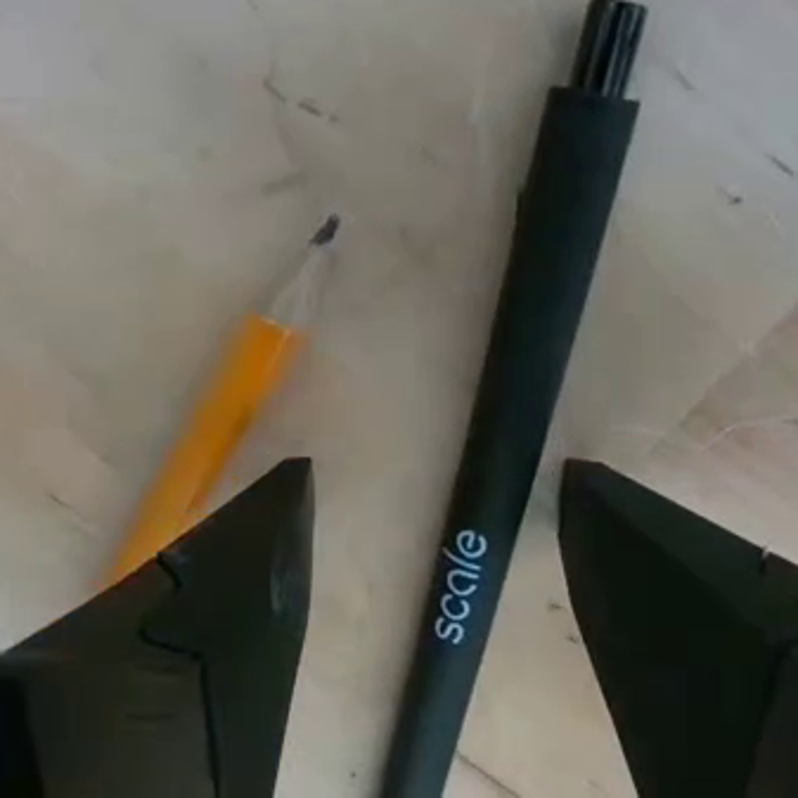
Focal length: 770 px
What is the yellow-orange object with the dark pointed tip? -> A pencil
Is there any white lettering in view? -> Yes, there is
how far is the hand from the black pen located at (507, 396) at the finger tips
Use centimeters. -> 2.0 cm
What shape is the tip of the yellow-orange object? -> Pointed, like a cone
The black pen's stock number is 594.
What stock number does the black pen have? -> The black pen's stock number is 594.
